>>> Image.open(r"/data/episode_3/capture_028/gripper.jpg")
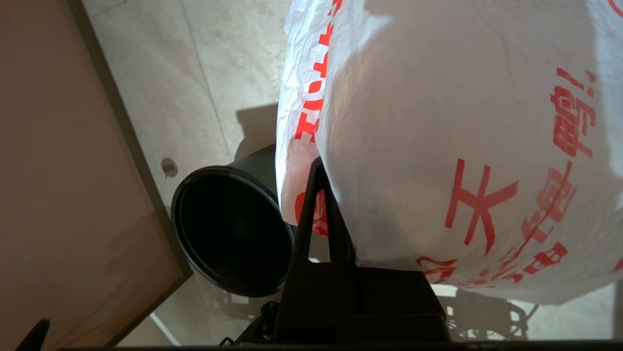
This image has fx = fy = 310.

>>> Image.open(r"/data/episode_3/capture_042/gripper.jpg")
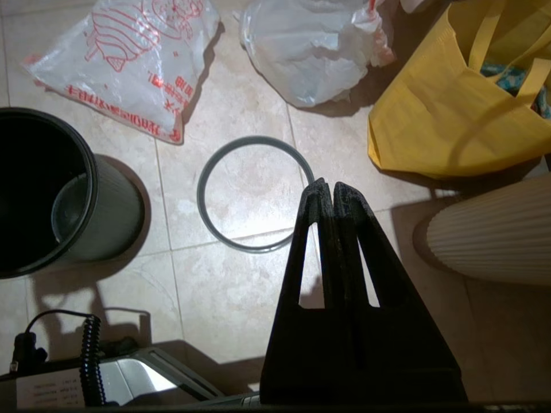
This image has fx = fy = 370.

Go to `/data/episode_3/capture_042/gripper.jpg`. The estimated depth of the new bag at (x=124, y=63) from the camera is 74 centimeters.
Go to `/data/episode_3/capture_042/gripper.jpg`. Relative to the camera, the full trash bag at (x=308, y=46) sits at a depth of 68 centimeters.
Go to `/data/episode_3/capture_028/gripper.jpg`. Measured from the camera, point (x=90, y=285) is 78 centimeters away.
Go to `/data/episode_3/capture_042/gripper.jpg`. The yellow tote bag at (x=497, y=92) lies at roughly 46 centimeters from the camera.
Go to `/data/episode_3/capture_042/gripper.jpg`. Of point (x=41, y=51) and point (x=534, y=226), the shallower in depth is point (x=534, y=226).
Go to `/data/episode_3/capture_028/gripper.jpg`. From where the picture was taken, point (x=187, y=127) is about 83 centimeters away.
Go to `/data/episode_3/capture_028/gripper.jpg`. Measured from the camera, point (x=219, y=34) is 70 centimeters away.
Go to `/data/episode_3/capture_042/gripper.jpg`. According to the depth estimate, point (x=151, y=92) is 75 centimeters from the camera.
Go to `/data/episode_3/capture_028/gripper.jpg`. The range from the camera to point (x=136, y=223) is 89 centimeters.
